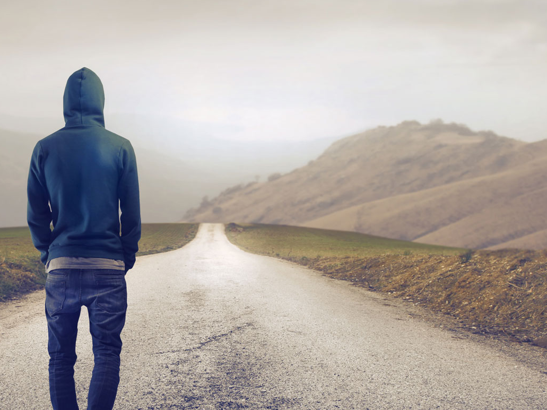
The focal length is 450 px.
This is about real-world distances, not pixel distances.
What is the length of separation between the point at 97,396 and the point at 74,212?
50.7 inches

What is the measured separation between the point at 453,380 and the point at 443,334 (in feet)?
8.37

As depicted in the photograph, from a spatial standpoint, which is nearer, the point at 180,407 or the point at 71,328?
the point at 71,328

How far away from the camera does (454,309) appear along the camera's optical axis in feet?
32.6

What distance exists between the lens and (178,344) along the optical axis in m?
6.00

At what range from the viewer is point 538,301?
888 cm

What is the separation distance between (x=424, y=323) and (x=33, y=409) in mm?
6881

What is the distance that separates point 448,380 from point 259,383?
214 cm

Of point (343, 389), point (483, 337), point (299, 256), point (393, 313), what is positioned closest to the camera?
point (343, 389)

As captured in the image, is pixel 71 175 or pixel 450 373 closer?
pixel 71 175

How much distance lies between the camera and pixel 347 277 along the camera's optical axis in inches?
615

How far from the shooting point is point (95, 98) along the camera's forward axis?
11.1 ft

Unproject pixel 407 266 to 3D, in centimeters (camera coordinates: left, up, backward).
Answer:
(-407, -195, -1479)

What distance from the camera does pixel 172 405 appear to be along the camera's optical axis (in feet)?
13.0

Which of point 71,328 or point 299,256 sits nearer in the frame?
point 71,328

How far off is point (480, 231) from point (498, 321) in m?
74.7

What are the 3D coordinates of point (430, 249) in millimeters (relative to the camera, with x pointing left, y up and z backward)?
(-13541, -4009, -42464)

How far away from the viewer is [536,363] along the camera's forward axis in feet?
20.5

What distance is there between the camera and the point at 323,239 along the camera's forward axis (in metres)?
49.7

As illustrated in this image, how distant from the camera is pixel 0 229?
46577 mm

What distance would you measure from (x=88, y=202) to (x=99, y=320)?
84 centimetres

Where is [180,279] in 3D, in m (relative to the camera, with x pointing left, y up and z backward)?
(2.80, -2.22, -13.08)

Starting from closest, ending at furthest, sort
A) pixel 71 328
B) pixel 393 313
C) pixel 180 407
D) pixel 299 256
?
1. pixel 71 328
2. pixel 180 407
3. pixel 393 313
4. pixel 299 256
